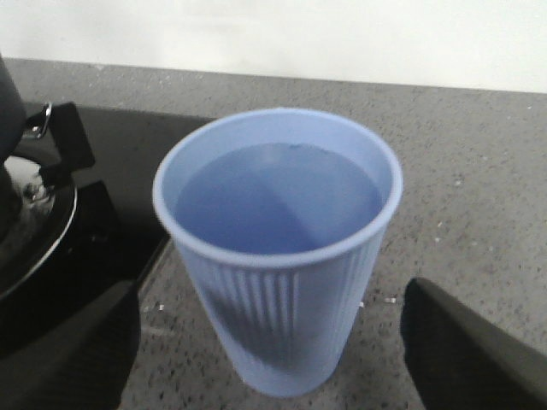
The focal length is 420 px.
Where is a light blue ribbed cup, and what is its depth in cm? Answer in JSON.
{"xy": [282, 309], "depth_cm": 13.3}
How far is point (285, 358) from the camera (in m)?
0.161
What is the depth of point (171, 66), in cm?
45.9
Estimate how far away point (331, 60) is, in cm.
41.3
